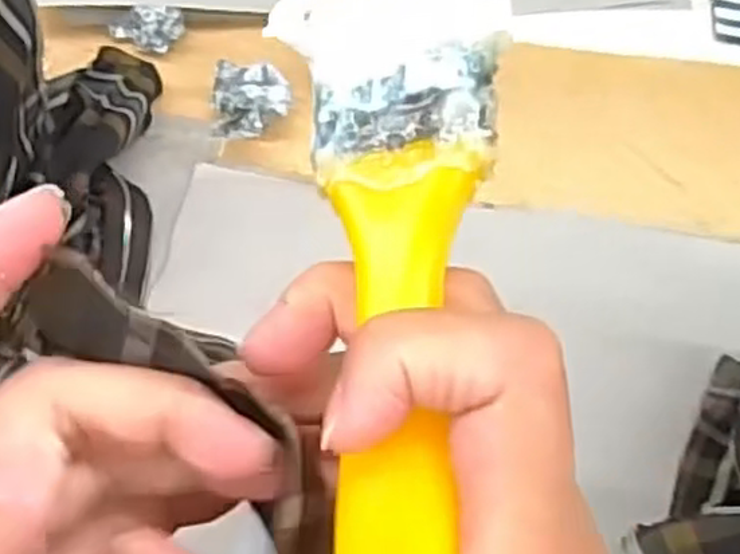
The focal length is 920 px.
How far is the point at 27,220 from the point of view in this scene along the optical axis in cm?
18.2

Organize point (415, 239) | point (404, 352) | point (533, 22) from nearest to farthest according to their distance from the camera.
1. point (404, 352)
2. point (415, 239)
3. point (533, 22)

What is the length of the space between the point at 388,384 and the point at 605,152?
0.583 meters

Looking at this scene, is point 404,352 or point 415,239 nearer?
point 404,352

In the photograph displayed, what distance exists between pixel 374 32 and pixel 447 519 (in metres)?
0.098

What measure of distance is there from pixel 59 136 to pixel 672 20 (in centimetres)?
50.1

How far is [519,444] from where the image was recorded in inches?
6.05

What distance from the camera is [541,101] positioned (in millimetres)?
720

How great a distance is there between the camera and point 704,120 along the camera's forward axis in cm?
72.4

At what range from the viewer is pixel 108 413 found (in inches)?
7.10

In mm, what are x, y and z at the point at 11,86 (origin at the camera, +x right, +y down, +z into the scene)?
(-200, -106, 485)

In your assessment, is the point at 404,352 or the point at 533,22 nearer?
the point at 404,352

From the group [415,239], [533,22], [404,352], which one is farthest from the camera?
[533,22]

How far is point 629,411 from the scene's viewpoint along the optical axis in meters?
0.571

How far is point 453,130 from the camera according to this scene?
0.177 meters

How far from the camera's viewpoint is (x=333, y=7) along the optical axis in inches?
7.66

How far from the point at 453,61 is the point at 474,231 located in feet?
1.457

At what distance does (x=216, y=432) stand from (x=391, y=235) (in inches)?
2.05

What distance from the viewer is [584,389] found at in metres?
0.575

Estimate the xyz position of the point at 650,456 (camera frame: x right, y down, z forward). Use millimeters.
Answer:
(155, 101, 560)

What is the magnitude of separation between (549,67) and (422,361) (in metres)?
0.618

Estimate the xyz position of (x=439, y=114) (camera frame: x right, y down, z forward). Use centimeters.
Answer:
(1.3, -3.1, 17.9)
